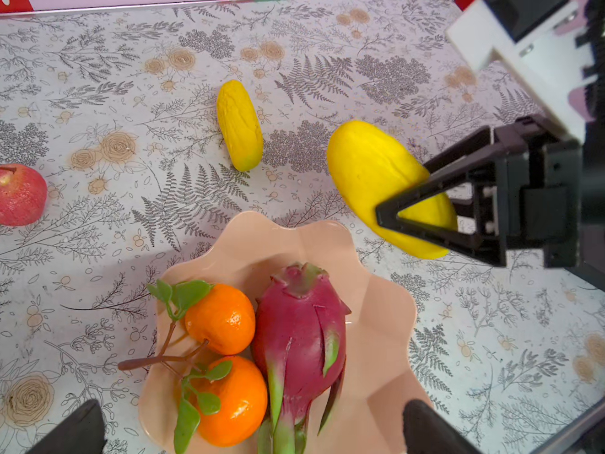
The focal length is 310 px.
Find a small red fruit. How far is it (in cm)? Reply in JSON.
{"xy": [11, 186], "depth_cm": 29.0}
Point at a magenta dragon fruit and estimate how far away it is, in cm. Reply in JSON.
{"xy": [298, 346], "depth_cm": 23.7}
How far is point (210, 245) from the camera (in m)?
0.352
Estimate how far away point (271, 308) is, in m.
0.257
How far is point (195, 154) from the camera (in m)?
0.396
